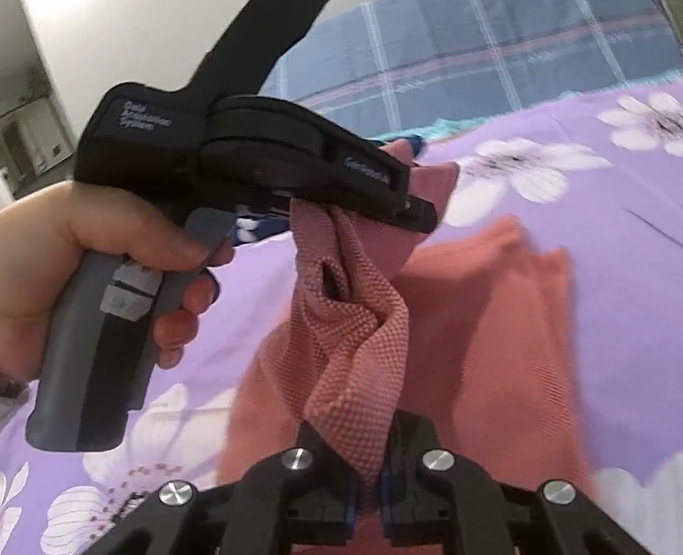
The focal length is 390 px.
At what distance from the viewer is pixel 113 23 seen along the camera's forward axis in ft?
4.16

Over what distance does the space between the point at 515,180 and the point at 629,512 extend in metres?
0.32

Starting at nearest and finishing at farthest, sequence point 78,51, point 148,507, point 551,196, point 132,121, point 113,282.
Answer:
point 148,507, point 132,121, point 113,282, point 551,196, point 78,51

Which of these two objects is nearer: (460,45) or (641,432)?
(641,432)

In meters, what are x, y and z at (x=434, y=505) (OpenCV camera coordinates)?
(0.019, 0.047, 0.069)

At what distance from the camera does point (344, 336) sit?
116 millimetres

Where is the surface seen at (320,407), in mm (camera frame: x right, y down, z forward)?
(-5, 32, 94)

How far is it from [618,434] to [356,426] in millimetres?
142

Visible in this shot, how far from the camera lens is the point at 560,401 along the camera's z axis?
0.16m

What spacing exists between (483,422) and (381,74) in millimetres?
990

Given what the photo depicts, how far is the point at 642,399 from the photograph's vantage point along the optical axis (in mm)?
143

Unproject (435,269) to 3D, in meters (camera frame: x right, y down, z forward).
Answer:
(0.070, -0.006, 0.286)

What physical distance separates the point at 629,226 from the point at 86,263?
328 millimetres

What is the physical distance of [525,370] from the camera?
18.6cm

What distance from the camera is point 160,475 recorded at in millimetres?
244

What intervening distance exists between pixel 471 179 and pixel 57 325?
15.61 inches

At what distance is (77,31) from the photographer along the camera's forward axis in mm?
1304

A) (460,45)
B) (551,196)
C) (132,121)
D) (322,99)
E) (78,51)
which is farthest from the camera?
(78,51)

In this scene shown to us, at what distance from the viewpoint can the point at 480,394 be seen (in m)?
0.19

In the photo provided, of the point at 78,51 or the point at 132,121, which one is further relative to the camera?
the point at 78,51

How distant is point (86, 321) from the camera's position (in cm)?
11.2

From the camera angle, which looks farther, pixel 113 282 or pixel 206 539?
pixel 113 282

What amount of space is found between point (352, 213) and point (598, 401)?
152 mm
